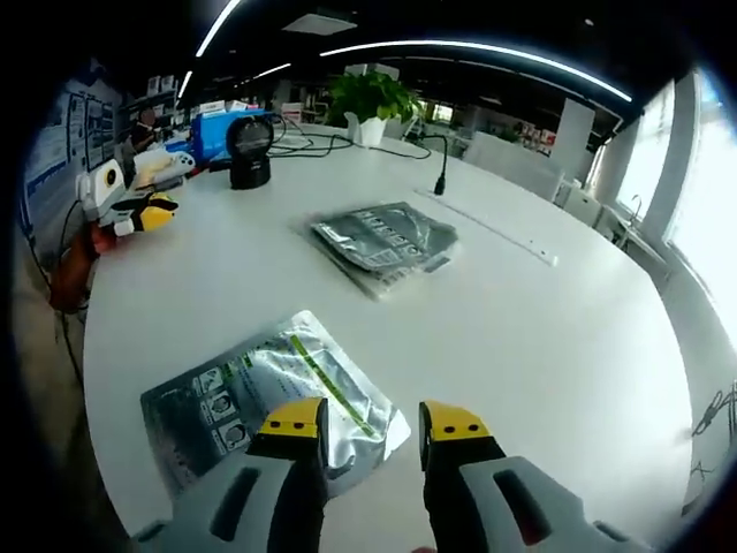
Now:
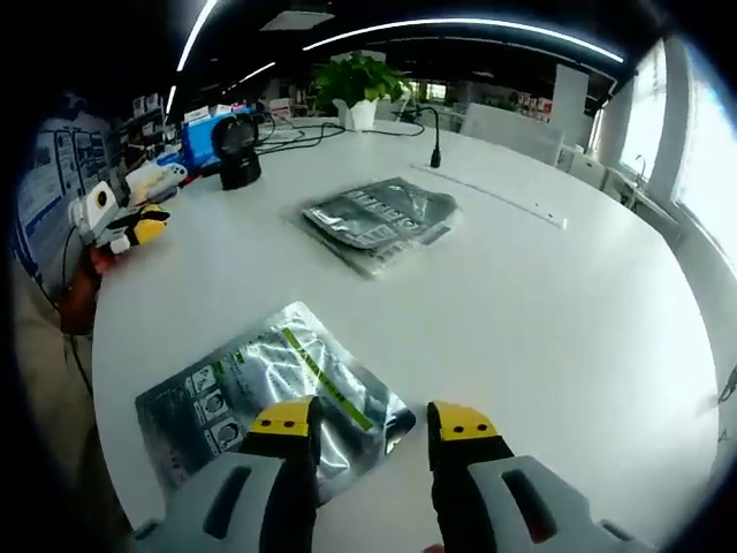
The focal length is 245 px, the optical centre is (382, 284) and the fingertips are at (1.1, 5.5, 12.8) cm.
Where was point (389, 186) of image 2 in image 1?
[395, 209]
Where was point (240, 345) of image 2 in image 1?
[247, 349]
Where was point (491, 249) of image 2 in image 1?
[486, 281]
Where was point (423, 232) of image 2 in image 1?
[425, 260]
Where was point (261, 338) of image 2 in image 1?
[269, 344]
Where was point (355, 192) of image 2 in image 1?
[363, 213]
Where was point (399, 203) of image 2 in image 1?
[403, 228]
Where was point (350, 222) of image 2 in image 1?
[358, 243]
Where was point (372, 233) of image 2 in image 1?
[378, 256]
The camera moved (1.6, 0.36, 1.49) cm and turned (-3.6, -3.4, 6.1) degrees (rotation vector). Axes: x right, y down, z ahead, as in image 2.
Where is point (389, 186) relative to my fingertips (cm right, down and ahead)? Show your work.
In image 1: (395, 209)
Lens distortion: small
Without the rotation = (395, 209) rotated by (3.6, 3.4, -6.1) degrees = (401, 190)
Disparity in x = 401 - 389 = 12 px
Pixels from centre = 401 - 382 = 19 px
Depth = (focal length × move right - pixels from centre × move ahead) / disparity = (245 × 1.6 - 19 × 1.49) / 12 = (392 - 28.31) / 12 = 363.69 / 12 = 30.3 cm
Right of the camera ≈ 1.0 cm
Down from the camera ≈ -12.9 cm
Offset = (right, down, depth) - fingertips = (1.0, -12.9, 30.3) - (1.1, 5.5, 12.8) = (-0.1, -18.4, 17.5) cm
Would the fingertips close on that exact spot? no
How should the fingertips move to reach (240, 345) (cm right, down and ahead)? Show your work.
In image 1: (247, 349)
Lens distortion: too large to triangulate
Estimated depth ≈ 14.1 cm
Right of the camera ≈ -9.6 cm
Down from the camera ≈ 4.1 cm
Offset = (right, down, depth) - fingertips = (-9.6, 4.1, 14.1) - (1.1, 5.5, 12.8) = (-10.7, -1.4, 1.3) cm
Would the fingertips close on that exact spot? no
